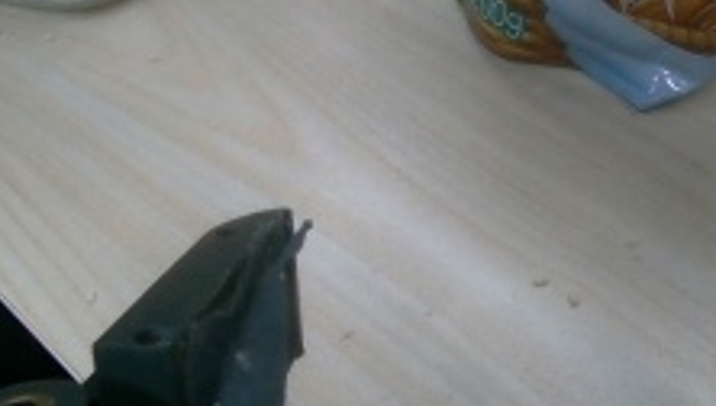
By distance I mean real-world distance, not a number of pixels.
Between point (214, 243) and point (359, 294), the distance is 6.1 cm.
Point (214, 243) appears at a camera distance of 8.9 cm.
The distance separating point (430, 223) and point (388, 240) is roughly 1.0 cm.
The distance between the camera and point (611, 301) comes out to 13.5 cm.
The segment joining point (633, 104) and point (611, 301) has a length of 5.0 cm.
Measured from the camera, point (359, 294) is 14.6 cm away.
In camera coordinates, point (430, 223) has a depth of 15.1 cm.
